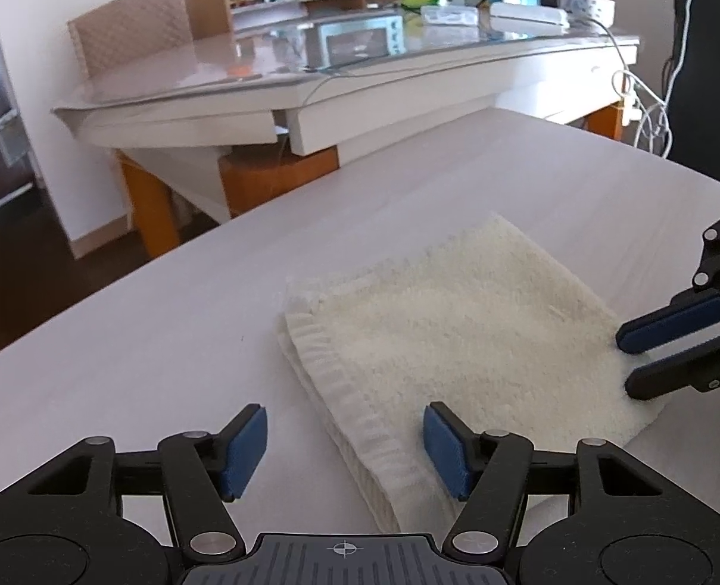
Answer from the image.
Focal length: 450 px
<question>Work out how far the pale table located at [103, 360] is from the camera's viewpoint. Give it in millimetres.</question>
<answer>222 mm</answer>
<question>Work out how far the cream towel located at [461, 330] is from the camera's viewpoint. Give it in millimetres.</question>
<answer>203 mm</answer>
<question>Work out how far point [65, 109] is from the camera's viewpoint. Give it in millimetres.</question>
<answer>439 mm</answer>
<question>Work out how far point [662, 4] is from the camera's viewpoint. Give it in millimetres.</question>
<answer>846 mm</answer>
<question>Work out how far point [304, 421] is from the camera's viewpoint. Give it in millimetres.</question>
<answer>183 mm</answer>
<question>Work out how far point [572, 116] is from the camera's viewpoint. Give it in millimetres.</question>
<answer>678 mm</answer>
